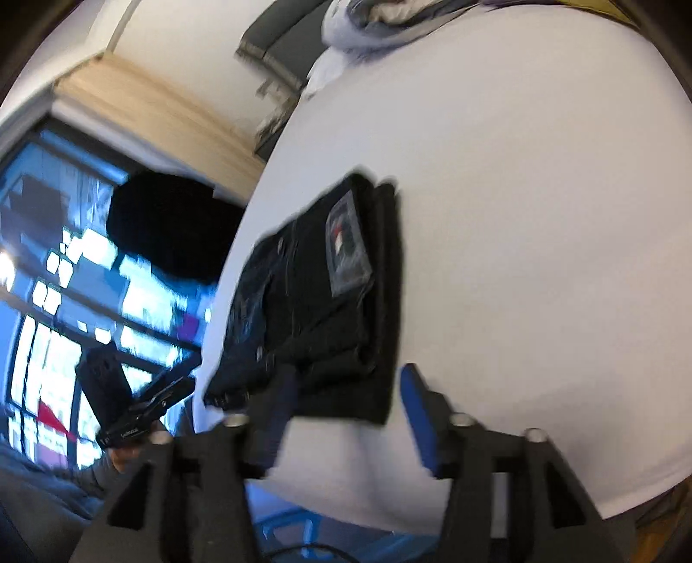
The point at (440,367) has a depth from the camera of 17 cm.
Of the pair the point at (235,82) and the point at (453,218), the one farther out is the point at (235,82).
Measured from the camera, the point at (235,111) is 166 cm away.
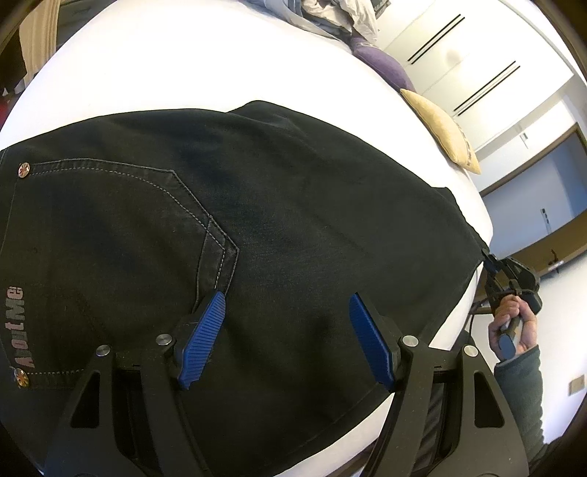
The point at (156,113) has a depth from the camera of 15 cm.
Of the pair the point at (251,309) and the point at (423,78), the one farther out is the point at (423,78).
Measured from the camera, the point at (436,166) is 55 cm away.
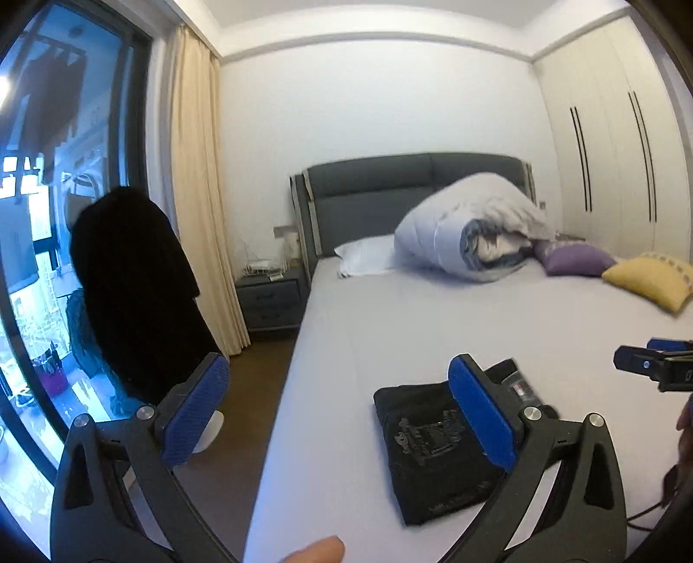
The point at (378,156) has a depth from the camera of 176 cm.
Measured from the camera, the point at (332,105) is 168 cm away.
